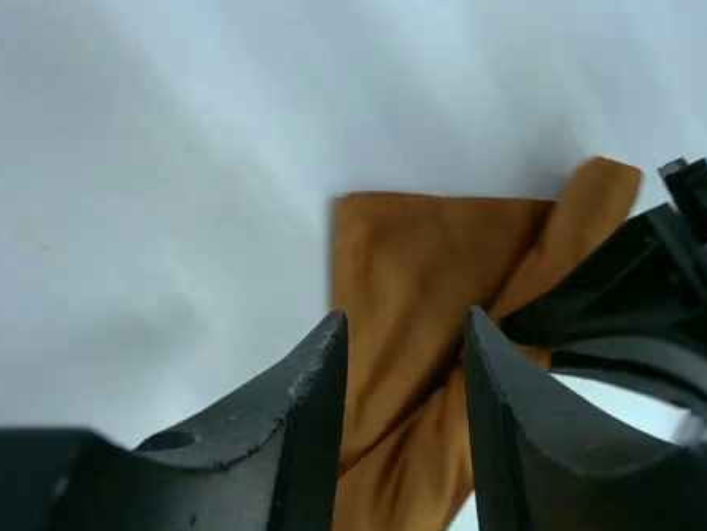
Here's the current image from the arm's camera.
Looking at this photo, what's the depth of the surface at [121, 334]?
197 millimetres

how far away is the surface at [380, 395] from the camera in this shot
250 millimetres

How far does the surface at [412, 422] lie from the point of view of this shot?
258 millimetres

Looking at this photo, what's the depth of the surface at [363, 453]?
247 millimetres

Along the viewing direction, how far away is the surface at [154, 410]?
201 millimetres

Is the surface at [477, 282] in excess of 100 millimetres from the lens? Yes or no?
yes

